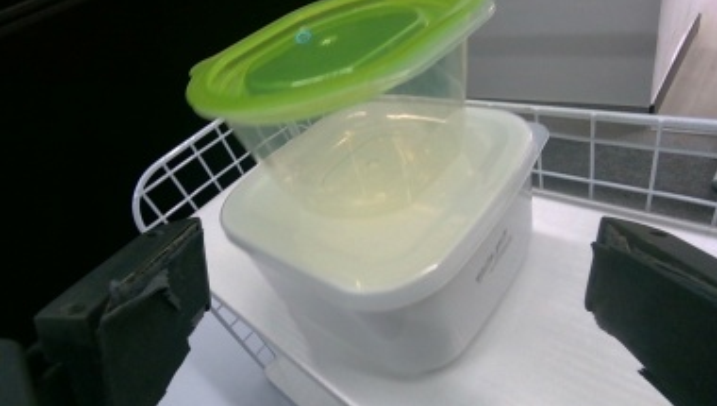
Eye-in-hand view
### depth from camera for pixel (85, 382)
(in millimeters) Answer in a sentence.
Pixel (85, 382) sits 60 mm from the camera.

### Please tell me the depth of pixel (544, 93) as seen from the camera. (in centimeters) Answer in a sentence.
The depth of pixel (544, 93) is 166.8 cm.

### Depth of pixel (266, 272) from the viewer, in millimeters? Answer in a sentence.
Seen from the camera, pixel (266, 272) lies at a depth of 196 mm.

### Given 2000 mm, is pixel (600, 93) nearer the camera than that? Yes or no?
Yes.

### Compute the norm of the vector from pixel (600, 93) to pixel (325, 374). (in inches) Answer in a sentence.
The estimated distance from pixel (325, 374) to pixel (600, 93) is 66.6 in.

